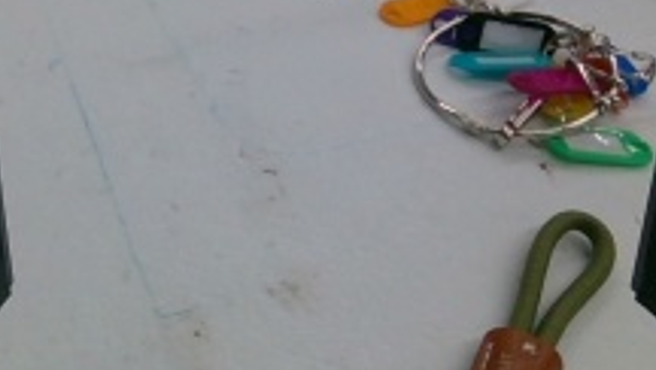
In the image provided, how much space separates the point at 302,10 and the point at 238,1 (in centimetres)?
3.4

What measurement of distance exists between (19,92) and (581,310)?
0.757 feet

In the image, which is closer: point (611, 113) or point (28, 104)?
point (28, 104)

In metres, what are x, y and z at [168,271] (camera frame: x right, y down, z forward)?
(-0.053, 0.028, 0.215)

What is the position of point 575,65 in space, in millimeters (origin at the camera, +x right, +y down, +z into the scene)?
(109, -54, 303)

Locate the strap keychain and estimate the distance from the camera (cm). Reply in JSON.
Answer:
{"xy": [529, 347], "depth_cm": 20.3}

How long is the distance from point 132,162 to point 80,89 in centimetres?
5.2

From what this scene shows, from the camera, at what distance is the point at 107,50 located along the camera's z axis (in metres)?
0.294

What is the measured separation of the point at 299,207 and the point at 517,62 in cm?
14.2

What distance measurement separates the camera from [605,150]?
29.3 centimetres

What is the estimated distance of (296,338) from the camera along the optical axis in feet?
0.677

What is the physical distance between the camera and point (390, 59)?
0.321 meters

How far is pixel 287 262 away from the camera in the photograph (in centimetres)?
22.6

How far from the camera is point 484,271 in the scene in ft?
0.778

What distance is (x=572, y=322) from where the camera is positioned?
22.9 cm

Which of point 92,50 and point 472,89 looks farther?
point 472,89

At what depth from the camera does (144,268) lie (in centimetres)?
21.5

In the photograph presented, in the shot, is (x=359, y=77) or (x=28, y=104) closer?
(x=28, y=104)
